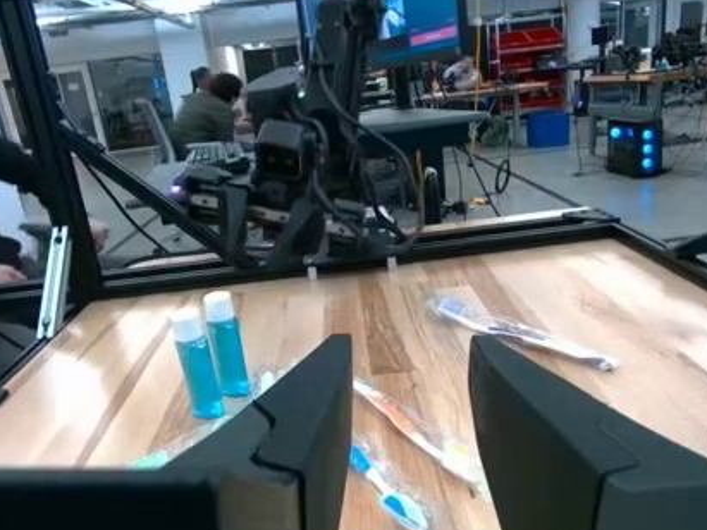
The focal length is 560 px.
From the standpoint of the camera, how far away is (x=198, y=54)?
478.9cm

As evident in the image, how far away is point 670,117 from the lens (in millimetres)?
5215

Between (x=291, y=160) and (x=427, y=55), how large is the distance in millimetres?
665

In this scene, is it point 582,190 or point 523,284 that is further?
point 582,190

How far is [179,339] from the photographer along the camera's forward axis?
433 millimetres

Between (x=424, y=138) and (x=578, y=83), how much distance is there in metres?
4.498

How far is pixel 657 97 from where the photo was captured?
15.205 feet

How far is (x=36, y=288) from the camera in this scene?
77.4cm

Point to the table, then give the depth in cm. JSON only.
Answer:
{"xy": [307, 326], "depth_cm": 60.8}

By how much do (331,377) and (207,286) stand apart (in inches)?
27.99

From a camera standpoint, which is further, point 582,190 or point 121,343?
point 582,190

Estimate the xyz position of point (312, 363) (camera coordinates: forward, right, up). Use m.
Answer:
(0.091, -0.007, -0.016)

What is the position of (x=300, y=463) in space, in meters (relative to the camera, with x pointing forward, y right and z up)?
(0.062, -0.006, -0.022)

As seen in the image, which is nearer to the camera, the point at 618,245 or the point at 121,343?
the point at 121,343

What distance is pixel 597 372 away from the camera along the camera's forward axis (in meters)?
0.455

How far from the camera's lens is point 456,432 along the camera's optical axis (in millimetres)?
402

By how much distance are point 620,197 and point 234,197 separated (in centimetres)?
408.8

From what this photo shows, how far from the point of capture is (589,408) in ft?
0.239
